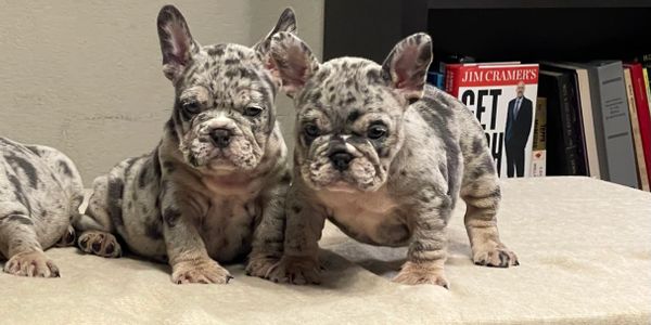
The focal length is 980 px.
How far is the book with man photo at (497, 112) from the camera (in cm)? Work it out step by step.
Edge pixels: (504, 61), (504, 177)
Actual size ≈ 37.3 cm
Size in the image = 177 - 61 = 116 px
Depth = focal length * actual size / size in the image = 980 * 37.3 / 116 = 315.1 cm
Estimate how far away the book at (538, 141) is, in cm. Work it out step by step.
Edge pixels: (539, 96), (538, 176)
Actual size ≈ 27.2 cm
Size in the image = sqrt((539 - 538)^2 + (176 - 96)^2) = 80 px
Depth = focal length * actual size / size in the image = 980 * 27.2 / 80 = 333.2 cm
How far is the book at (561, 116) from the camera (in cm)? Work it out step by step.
Edge pixels: (554, 70), (566, 175)
Actual size ≈ 36.0 cm
Size in the image = sqrt((566 - 554)^2 + (175 - 70)^2) = 106 px
Depth = focal length * actual size / size in the image = 980 * 36.0 / 106 = 332.8 cm
